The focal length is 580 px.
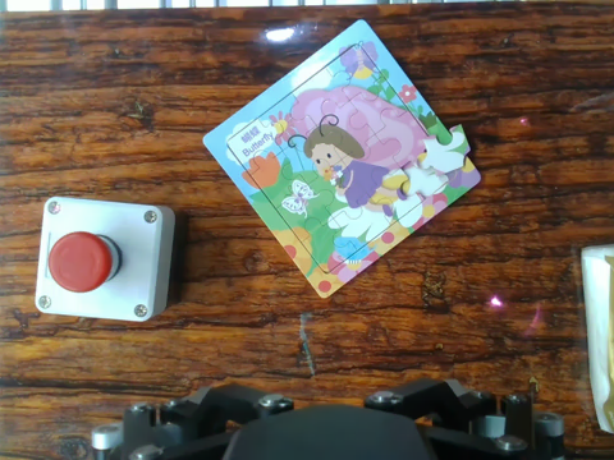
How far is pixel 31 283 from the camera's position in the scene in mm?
425

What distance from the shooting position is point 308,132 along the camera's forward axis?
0.412 meters

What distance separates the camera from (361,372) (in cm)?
41.7

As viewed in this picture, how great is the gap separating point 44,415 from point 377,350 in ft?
0.795

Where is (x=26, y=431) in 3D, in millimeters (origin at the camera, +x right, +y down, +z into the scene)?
(-199, 143, 426)

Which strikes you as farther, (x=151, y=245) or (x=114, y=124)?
(x=114, y=124)

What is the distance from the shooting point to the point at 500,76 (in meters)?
0.412

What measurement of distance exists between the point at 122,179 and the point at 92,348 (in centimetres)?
12.2

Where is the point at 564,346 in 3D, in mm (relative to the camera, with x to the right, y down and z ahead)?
(187, 85, 412)

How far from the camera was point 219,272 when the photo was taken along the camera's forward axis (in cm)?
42.1

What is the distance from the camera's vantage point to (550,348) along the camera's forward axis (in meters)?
0.413

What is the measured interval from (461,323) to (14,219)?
1.078 feet

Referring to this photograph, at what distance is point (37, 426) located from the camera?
0.426 m

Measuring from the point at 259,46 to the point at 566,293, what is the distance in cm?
28.5

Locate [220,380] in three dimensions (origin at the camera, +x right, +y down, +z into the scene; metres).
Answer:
(-0.062, 0.108, 0.421)

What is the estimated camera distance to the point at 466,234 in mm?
414

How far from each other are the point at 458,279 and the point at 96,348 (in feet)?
0.868

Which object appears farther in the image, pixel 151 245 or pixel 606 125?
pixel 606 125

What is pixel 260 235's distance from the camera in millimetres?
419

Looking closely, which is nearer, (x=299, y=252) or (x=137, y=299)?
(x=137, y=299)

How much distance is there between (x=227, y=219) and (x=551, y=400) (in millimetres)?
270
